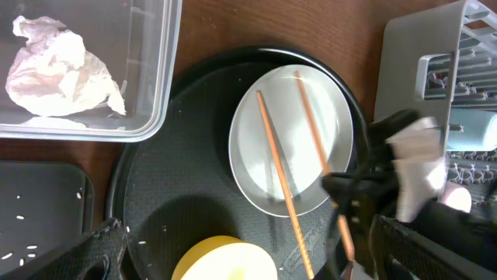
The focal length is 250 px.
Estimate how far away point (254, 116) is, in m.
0.308
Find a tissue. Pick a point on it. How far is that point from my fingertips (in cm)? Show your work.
Where the fingertips would meet: at (246, 230), depth: about 9.5 cm
Tissue: at (57, 70), depth: about 16.7 cm
Ahead = object depth - fingertip depth = 16.7 - 9.5 = 7.2 cm
Right of the fingertips: about -12.7 cm
Down from the fingertips: about -8.1 cm
Distance = sqrt(ahead^2 + right^2 + down^2) = sqrt(7.2^2 + (-12.7)^2 + (-8.1)^2) = 16.7 cm
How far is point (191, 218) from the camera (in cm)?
28.6
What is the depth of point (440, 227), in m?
0.188
